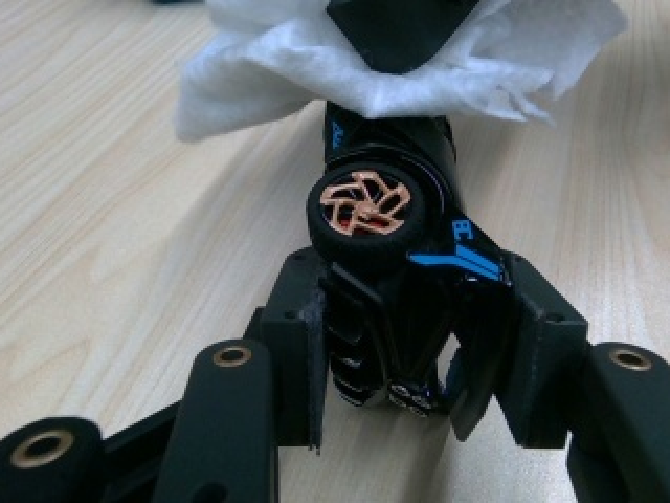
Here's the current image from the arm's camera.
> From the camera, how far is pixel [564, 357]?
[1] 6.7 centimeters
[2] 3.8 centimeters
1
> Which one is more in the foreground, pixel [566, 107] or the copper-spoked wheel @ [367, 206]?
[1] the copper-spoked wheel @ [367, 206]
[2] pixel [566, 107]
1
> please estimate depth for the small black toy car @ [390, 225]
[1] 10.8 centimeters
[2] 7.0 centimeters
2
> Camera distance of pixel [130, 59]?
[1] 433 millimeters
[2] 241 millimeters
2
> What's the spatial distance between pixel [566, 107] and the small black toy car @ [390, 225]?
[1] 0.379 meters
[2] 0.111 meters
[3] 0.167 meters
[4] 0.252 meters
3
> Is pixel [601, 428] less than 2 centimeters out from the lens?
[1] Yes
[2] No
2
